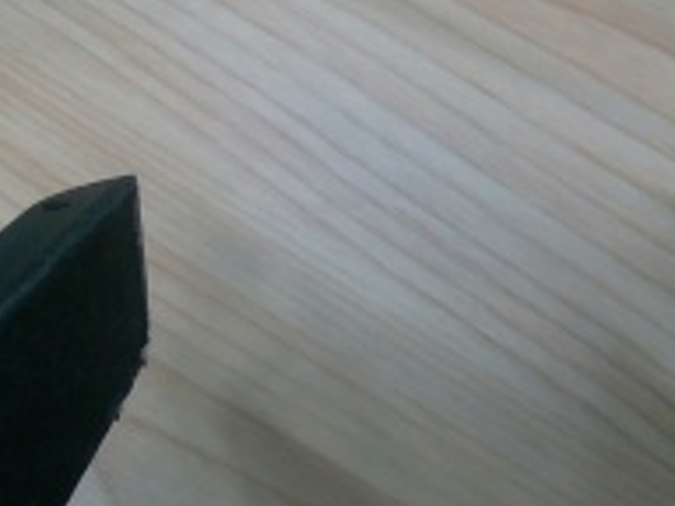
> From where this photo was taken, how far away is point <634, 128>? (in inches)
around 5.2 in
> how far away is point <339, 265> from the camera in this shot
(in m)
around 0.127 m
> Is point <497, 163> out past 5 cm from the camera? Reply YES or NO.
YES
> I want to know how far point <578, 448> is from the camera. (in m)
around 0.111 m
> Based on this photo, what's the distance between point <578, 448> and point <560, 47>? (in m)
around 0.075 m
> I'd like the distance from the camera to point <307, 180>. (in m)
around 0.134 m
